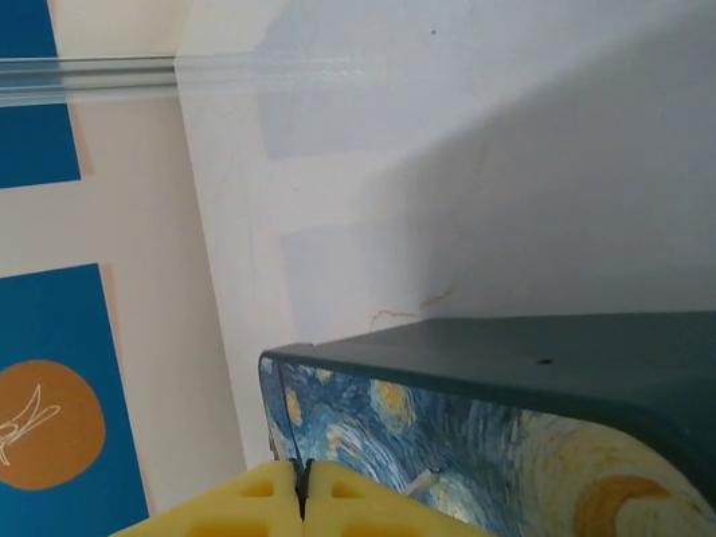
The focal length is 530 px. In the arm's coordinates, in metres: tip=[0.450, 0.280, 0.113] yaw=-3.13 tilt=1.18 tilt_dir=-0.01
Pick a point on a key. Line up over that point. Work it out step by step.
Key: at (300, 470)
Spot straight below the gripper: (681, 374)
Gap right in the picture ≈ 0.004 m
Gap up in the picture ≈ 0.009 m (measured parallel to the ground, though from here the point appears below the landing spot)
Picture right, in the arm's axes = (cos(yaw), sin(yaw)) = (cos(-3.13), sin(-3.13)) = (-1.000, -0.012)
Picture up, in the arm's axes = (-sin(yaw), cos(yaw)) = (0.012, -1.000)
Move = gap right × picture right + gap up × picture up = 0.004 × (-1.000, -0.012) + 0.009 × (0.012, -1.000) = (-0.004, -0.009) m
Target = tip + move = (0.450, 0.280) + (-0.004, -0.009) = (0.446, 0.271) m
Distance to move = √((-0.004)² + (-0.009)²) = 0.010 m
Lined up to begin with (within 0.02 m)? 0.010 < 0.02, so yes
